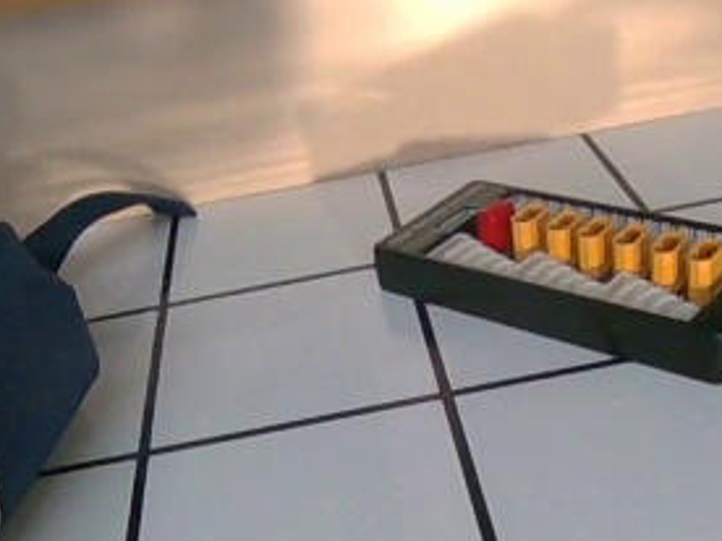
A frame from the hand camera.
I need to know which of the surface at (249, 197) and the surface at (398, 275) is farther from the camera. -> It would be the surface at (249, 197).
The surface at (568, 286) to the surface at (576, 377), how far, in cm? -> approx 3.4 centimeters
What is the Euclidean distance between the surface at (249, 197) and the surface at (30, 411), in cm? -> Roughly 22.7 centimeters.
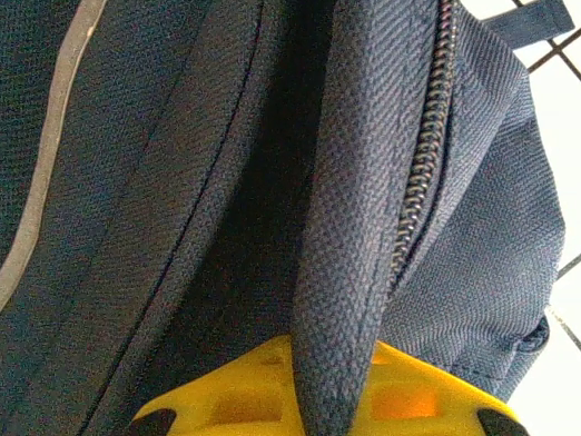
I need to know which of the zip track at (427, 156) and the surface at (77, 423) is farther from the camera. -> It would be the surface at (77, 423).
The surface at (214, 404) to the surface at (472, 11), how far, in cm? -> approx 26.4 centimeters
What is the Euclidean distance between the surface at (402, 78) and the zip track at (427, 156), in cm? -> Roughly 1.2 centimeters.
